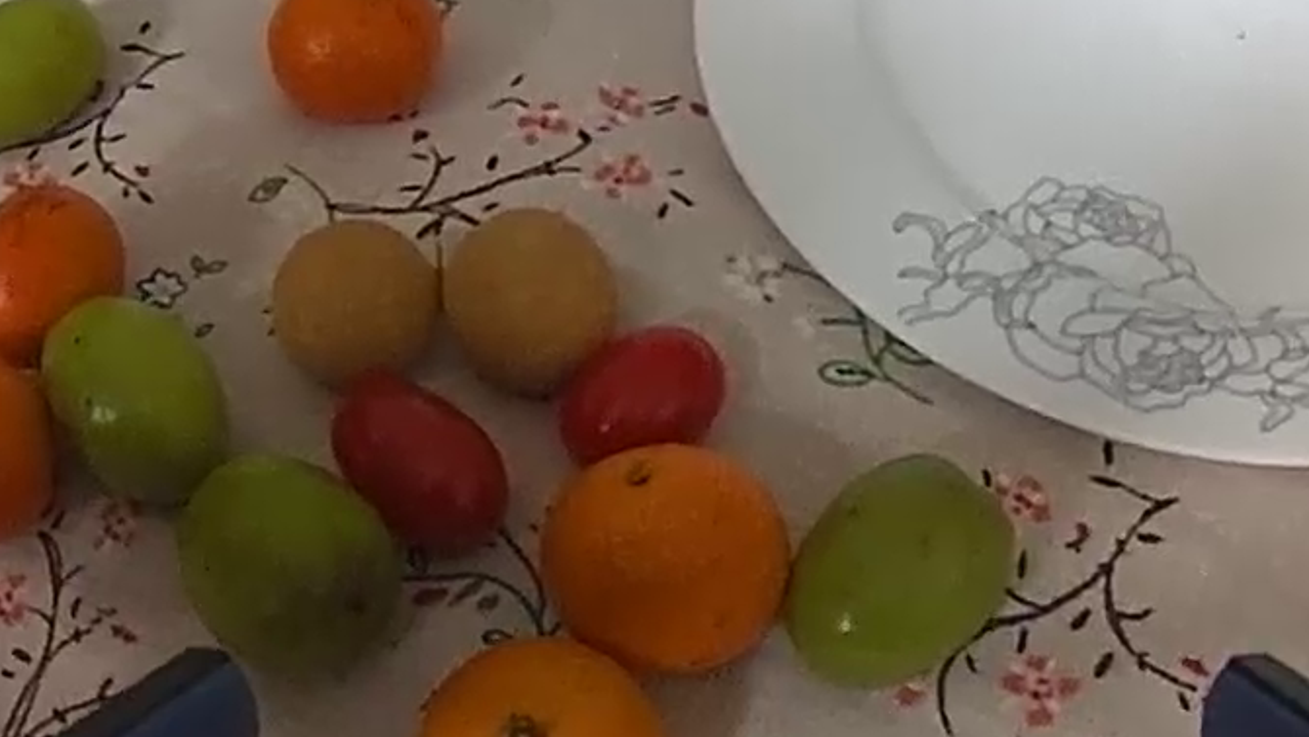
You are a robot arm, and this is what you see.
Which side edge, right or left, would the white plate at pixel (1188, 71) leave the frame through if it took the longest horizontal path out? Left
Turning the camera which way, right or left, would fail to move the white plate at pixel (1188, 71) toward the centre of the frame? Left
